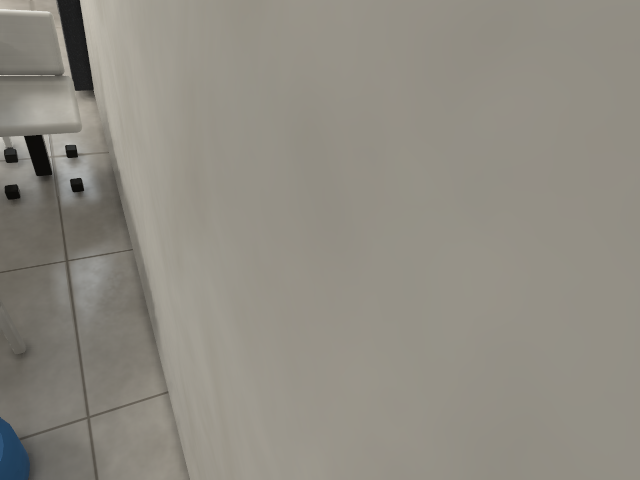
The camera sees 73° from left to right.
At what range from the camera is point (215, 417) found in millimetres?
855

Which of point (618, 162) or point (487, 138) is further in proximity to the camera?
point (487, 138)

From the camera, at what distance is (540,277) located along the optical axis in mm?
156

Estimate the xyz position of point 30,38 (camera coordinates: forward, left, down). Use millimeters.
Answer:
(2108, 1398, -973)

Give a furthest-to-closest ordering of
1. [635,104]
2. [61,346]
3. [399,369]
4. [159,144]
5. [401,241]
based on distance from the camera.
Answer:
[61,346]
[159,144]
[399,369]
[401,241]
[635,104]

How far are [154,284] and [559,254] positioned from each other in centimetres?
153.1

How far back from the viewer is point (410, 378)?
23.9 centimetres

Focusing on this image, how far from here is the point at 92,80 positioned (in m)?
2.921

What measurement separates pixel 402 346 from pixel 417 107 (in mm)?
126

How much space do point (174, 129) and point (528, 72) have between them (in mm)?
651

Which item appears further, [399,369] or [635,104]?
[399,369]

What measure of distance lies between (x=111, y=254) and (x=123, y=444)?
94.3 cm

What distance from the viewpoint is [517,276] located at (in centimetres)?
16.5

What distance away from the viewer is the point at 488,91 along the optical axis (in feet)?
0.530

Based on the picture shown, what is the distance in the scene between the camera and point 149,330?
6.532 feet

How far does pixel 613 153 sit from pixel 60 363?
211.0 centimetres

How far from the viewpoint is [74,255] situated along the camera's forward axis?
2.157 metres

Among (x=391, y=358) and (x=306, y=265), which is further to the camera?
(x=306, y=265)

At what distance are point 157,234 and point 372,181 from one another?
1.049 meters

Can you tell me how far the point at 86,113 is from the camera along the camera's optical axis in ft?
9.443

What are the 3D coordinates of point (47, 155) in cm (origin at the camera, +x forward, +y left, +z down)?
(234.0, 146.1, -45.3)

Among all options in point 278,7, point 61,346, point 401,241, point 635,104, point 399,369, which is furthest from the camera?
point 61,346

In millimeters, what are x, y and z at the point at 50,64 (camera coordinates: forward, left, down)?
(2230, 1377, -896)
